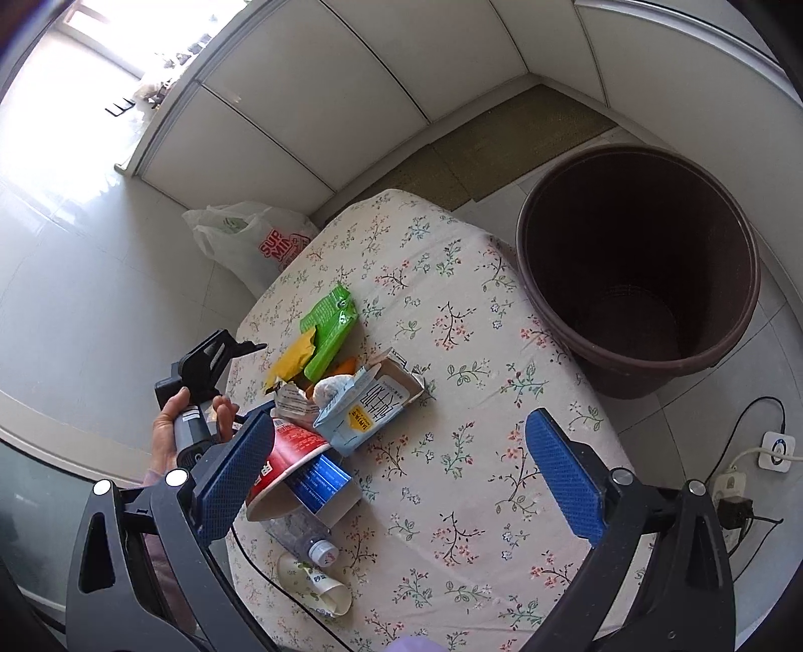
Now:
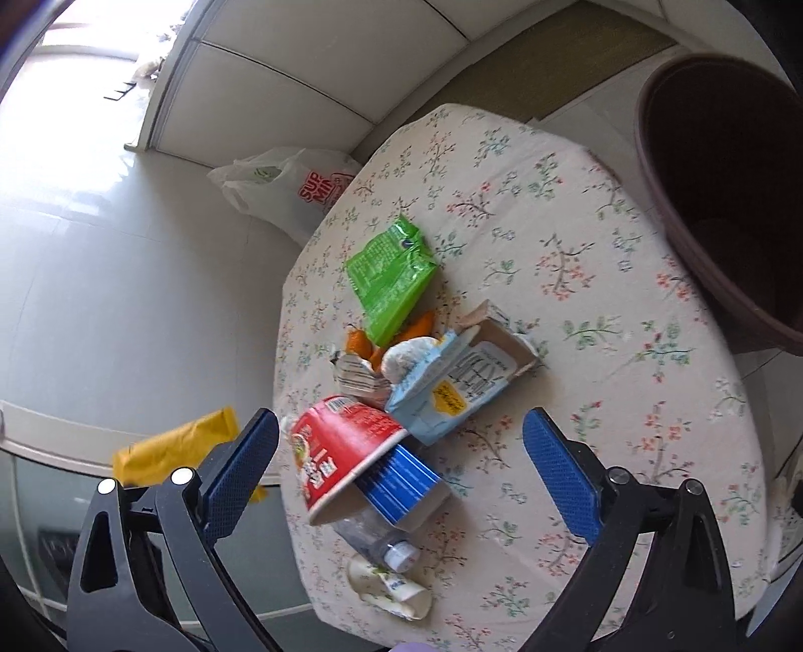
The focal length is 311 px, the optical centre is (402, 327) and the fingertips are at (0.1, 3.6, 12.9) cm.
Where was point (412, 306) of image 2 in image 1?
[336, 349]
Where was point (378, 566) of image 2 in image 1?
[303, 562]
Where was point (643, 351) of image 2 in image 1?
[506, 385]
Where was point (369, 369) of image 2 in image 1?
[303, 397]
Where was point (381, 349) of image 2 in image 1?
[313, 383]
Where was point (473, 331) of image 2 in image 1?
[377, 368]
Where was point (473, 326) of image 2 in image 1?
[377, 364]
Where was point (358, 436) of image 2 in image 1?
[291, 447]
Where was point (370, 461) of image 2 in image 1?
[298, 465]
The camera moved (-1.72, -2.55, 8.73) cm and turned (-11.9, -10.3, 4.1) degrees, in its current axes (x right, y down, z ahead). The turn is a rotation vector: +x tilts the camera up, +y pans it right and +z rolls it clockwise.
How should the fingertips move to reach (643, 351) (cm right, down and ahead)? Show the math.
Same point in image 1: (506, 385)
Lens distortion: too large to triangulate
Estimated depth ≈ 15.5 cm
Right of the camera ≈ 15.6 cm
Down from the camera ≈ 1.6 cm
Offset = (right, down, depth) - fingertips = (15.6, 1.6, 15.5) - (0.1, 3.6, 12.9) = (15.5, -2.0, 2.6) cm
Would the fingertips close on that exact spot? no
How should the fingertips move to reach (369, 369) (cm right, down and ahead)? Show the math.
Same point in image 1: (303, 397)
Lens distortion: too large to triangulate
Estimated depth ≈ 29.2 cm
Right of the camera = (x - centre x) · depth / focal length = (369 - 402) · 29.2 / 311 = -3.1 cm
Down from the camera = (y - centre y) · depth / focal length = (369 - 327) · 29.2 / 311 = 3.9 cm
Offset = (right, down, depth) - fingertips = (-3.1, 3.9, 29.2) - (0.1, 3.6, 12.9) = (-3.2, 0.3, 16.3) cm
Would the fingertips close on that exact spot? no
